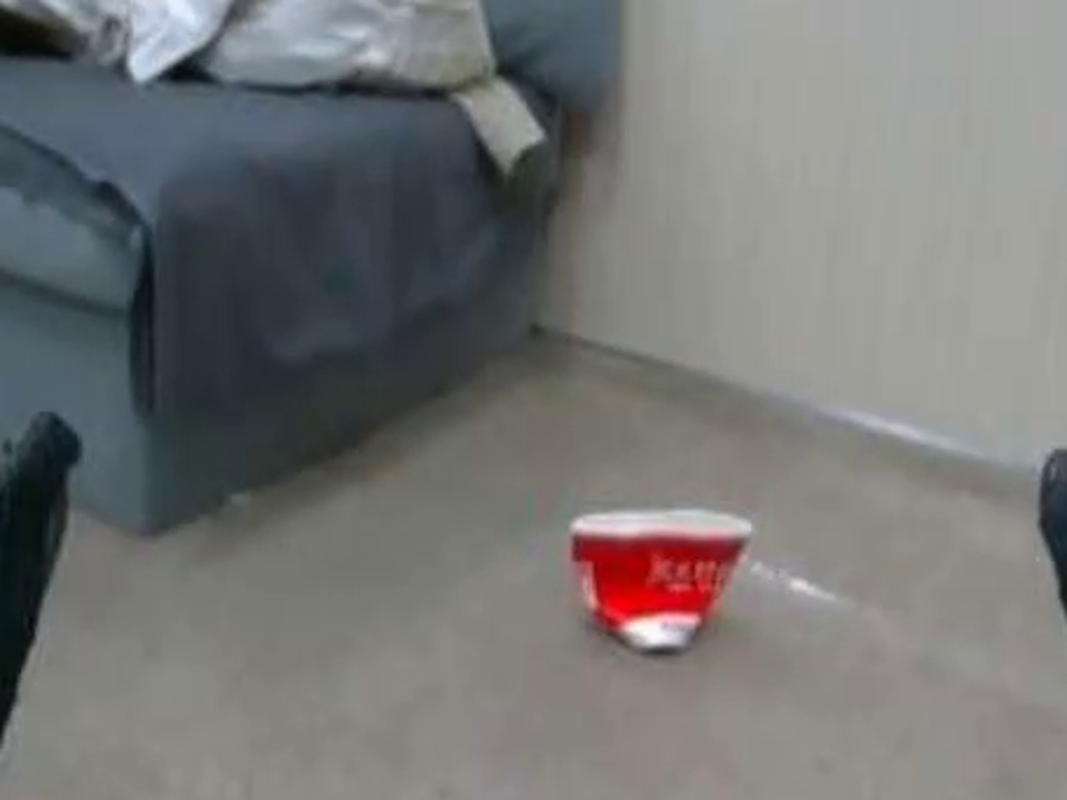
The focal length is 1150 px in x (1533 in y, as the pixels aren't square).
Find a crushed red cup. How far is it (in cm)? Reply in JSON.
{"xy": [654, 567], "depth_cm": 98.8}
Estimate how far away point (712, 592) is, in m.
1.002
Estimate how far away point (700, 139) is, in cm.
149.7
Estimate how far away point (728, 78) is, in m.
1.461
